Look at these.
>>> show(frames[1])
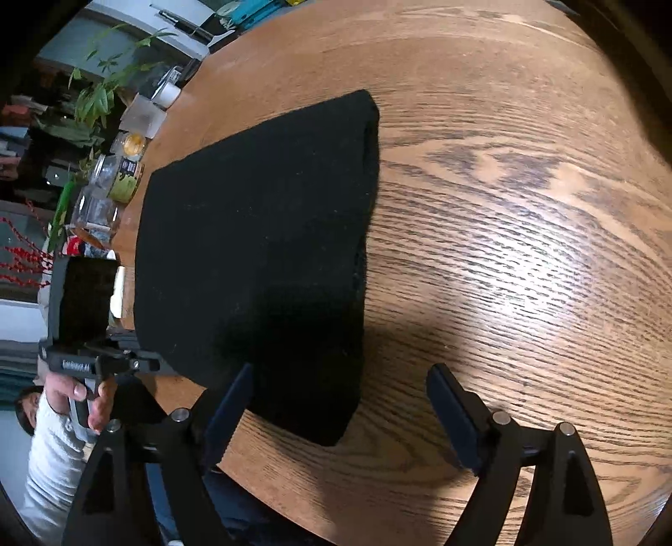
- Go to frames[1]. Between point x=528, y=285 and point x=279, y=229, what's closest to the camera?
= point x=528, y=285
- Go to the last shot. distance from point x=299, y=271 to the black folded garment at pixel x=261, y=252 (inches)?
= 1.6
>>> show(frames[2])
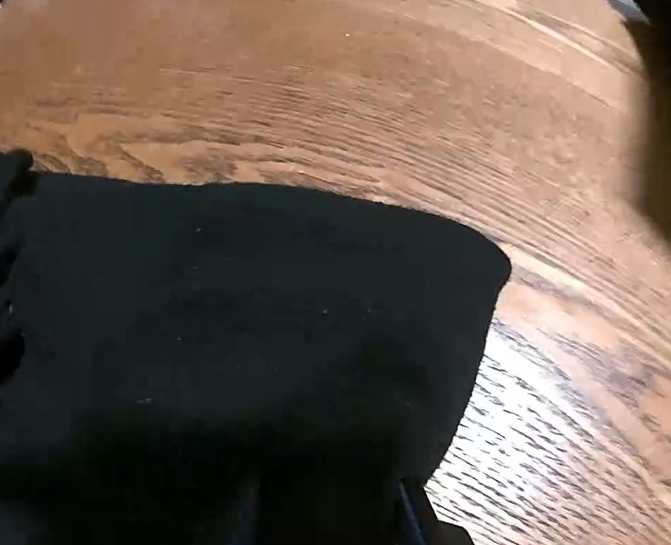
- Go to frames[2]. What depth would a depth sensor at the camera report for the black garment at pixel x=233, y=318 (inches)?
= 5.4
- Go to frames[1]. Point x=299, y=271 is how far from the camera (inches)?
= 7.6
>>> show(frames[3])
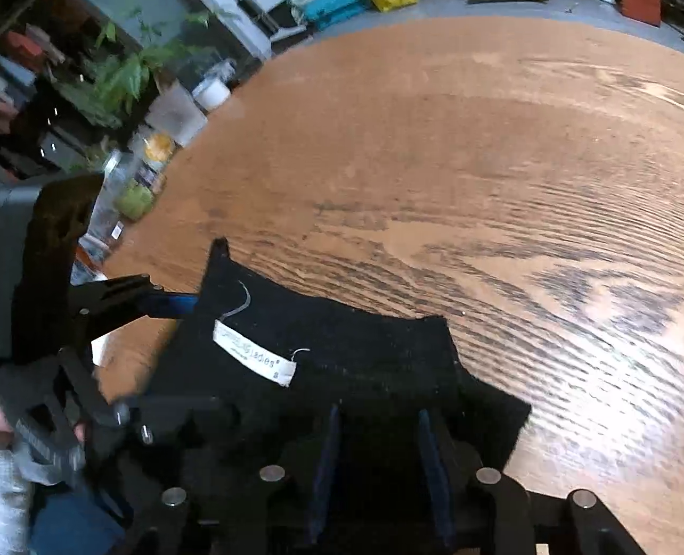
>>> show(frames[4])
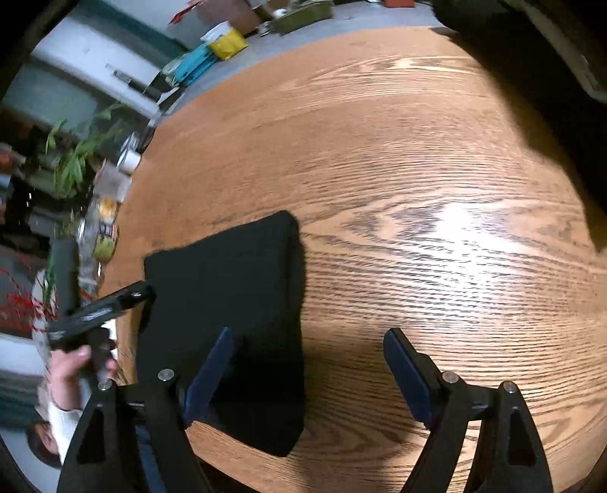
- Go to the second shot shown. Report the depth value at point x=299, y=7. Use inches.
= 9.5
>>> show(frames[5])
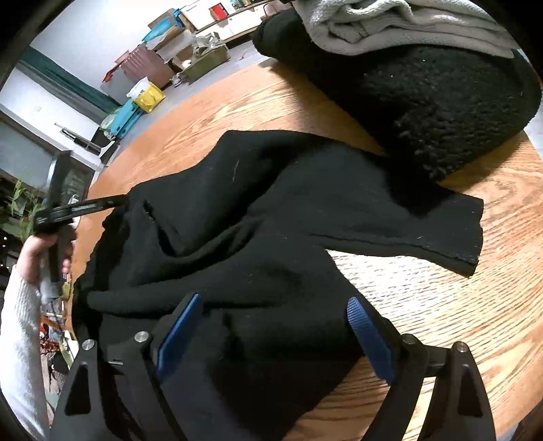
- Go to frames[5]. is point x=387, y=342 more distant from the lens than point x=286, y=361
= nope
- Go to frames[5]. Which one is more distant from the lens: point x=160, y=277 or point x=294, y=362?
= point x=160, y=277
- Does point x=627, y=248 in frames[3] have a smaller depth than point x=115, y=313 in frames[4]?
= yep
